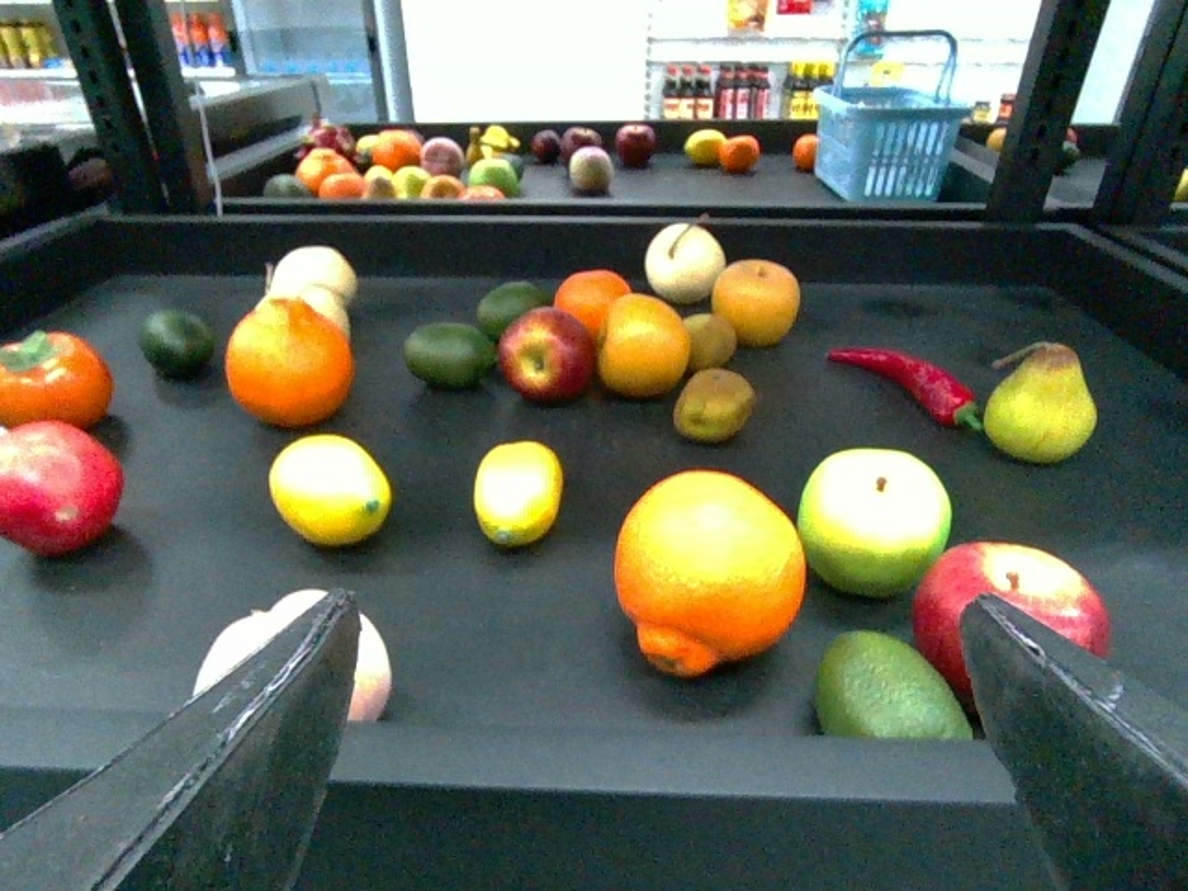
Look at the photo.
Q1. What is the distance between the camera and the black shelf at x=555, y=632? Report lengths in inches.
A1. Approximately 16.4 in.

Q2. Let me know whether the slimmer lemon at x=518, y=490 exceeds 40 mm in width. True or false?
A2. True.

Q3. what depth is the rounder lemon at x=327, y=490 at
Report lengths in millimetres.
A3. It's 453 mm away.

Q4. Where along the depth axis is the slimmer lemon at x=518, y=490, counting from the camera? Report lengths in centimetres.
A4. About 47.4 cm.

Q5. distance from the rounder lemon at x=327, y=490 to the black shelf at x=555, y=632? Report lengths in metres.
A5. That's roughly 0.166 m.

